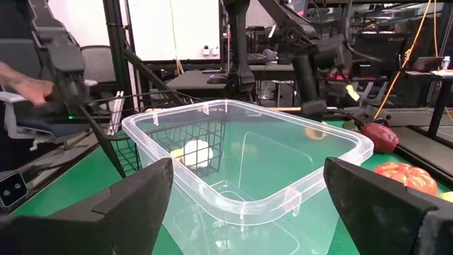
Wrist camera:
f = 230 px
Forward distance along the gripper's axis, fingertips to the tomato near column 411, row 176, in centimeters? 19.2
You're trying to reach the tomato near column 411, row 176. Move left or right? right
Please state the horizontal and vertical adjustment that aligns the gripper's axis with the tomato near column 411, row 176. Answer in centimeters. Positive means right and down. 25.4, 12.5
